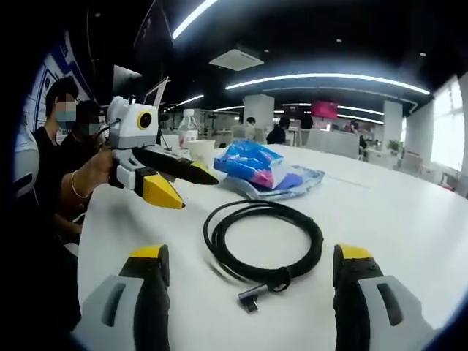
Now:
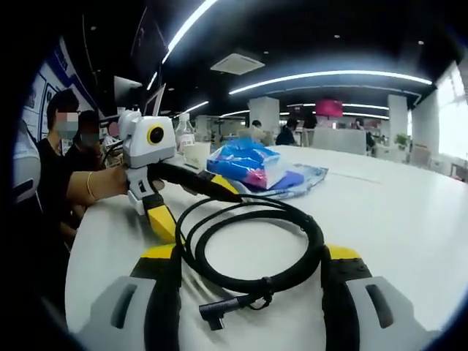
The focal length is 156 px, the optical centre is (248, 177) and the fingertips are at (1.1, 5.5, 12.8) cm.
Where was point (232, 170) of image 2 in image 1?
[240, 170]
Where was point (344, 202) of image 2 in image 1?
[339, 204]
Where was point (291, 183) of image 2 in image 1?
[292, 184]
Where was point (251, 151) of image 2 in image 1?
[256, 152]
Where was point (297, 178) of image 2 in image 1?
[297, 179]
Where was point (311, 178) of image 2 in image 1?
[309, 180]
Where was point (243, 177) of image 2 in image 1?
[250, 176]
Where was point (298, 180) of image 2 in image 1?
[298, 182]
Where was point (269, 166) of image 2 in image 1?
[274, 168]
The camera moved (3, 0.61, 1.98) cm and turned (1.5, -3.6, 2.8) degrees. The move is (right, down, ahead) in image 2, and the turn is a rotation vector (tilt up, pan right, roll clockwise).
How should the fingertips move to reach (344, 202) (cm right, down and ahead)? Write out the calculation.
Same point in image 1: (339, 204)
Lens distortion: large, but it has little effect on this depth
Without the rotation = (339, 204) rotated by (-1.5, 3.6, -2.8) degrees = (355, 204)
Disparity in x = 355 − 344 = 11 px
Pixels from centre = 355 − 248 = 107 px
Depth = (focal length × move right − pixels from centre × move ahead) / disparity = (156 × 3 − 107 × 1.98) / 11 = (468 − 211.86) / 11 = 256.14 / 11 = 23.3 cm
Right of the camera ≈ 16.7 cm
Down from the camera ≈ 4.4 cm
From the fingertips = (right, down, depth) − fingertips = (16.7, 4.4, 23.3) − (1.1, 5.5, 12.8) = (15.6, -1.1, 10.5) cm
Between the fingers? no
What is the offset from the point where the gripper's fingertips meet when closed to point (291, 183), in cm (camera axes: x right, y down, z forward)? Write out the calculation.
Same point in image 1: (292, 184)
Lens distortion: small
Without the rotation = (292, 184) rotated by (-1.5, 3.6, -2.8) degrees = (303, 186)
Disparity in x = 303 − 291 = 12 px
Pixels from centre = 303 − 248 = 55 px
Depth = (focal length × move right − pixels from centre × move ahead) / disparity = (156 × 3 − 55 × 1.98) / 12 = (468 − 108.9) / 12 = 359.1 / 12 = 29.9 cm
Right of the camera ≈ 8.5 cm
Down from the camera ≈ 1.2 cm
From the fingertips = (right, down, depth) − fingertips = (8.5, 1.2, 29.9) − (1.1, 5.5, 12.8) = (7.4, -4.3, 17.1) cm
Between the fingers? no
